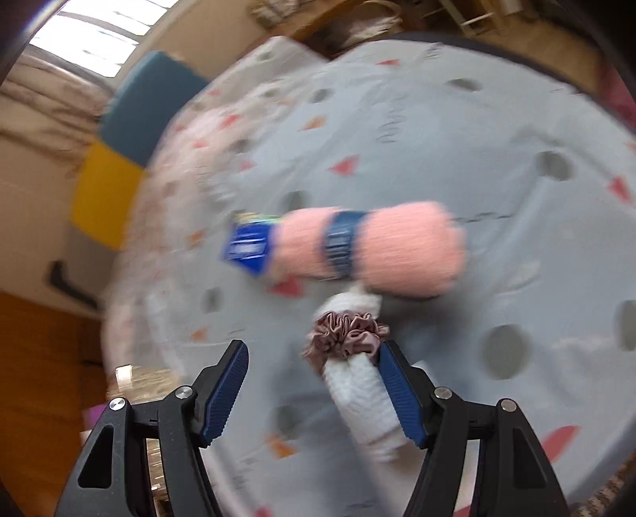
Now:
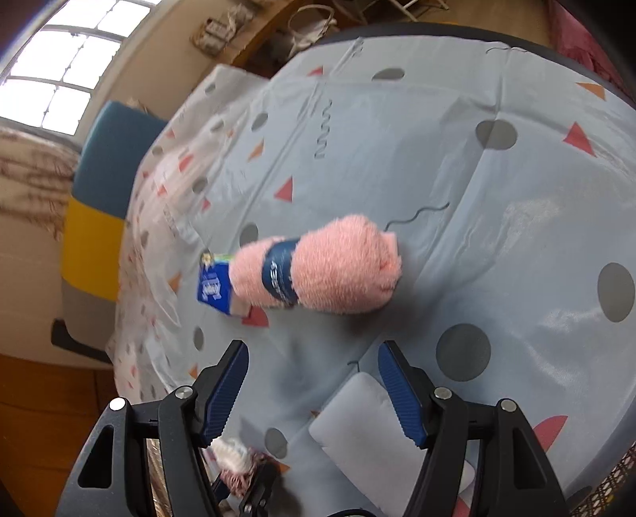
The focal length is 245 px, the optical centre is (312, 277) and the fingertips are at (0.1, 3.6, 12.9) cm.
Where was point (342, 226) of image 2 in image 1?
[418, 209]
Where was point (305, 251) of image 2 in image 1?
[376, 224]
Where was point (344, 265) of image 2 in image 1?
[416, 246]
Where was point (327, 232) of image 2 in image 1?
[402, 212]
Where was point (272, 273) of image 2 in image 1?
[333, 239]
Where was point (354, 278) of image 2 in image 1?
[424, 261]
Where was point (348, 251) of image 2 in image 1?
[423, 233]
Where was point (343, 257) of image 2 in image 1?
[417, 238]
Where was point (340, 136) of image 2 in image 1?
[407, 127]
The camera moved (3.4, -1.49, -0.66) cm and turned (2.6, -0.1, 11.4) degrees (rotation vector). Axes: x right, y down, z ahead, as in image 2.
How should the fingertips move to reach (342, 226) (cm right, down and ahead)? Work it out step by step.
In image 1: (418, 209)
Lens distortion: too large to triangulate
Depth: about 13.2 cm
Right of the camera = (x - centre x) * depth / focal length = (342 - 312) * 13.2 / 245 = 1.6 cm
Down from the camera = (y - centre y) * depth / focal length = (226 - 277) * 13.2 / 245 = -2.7 cm
Offset = (right, down, depth) - fingertips = (1.6, -2.7, 13.2) - (0.1, 3.6, 12.9) = (1.5, -6.3, 0.3) cm
Between the fingers? no
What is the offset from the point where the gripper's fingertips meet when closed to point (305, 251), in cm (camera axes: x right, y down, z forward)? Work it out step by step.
In image 1: (376, 224)
Lens distortion: small
With the camera's turn undone = (376, 224) rotated by (-2.6, 0.1, -11.4) degrees = (365, 224)
Shift in x = 365 - 305 = 60 px
Pixels from centre = 365 - 312 = 53 px
Depth = (focal length * move right - pixels from centre * move ahead) / shift = (245 * 3.4 - 53 * (-0.66)) / 60 = (833 - (-34.98)) / 60 = 867.98 / 60 = 14.5 cm
Right of the camera = (x - centre x) * depth / focal length = (305 - 312) * 14.5 / 245 = -0.4 cm
Down from the camera = (y - centre y) * depth / focal length = (251 - 277) * 14.5 / 245 = -1.5 cm
Offset = (right, down, depth) - fingertips = (-0.4, -1.5, 14.5) - (0.1, 3.6, 12.9) = (-0.5, -5.1, 1.6) cm
Between the fingers? no
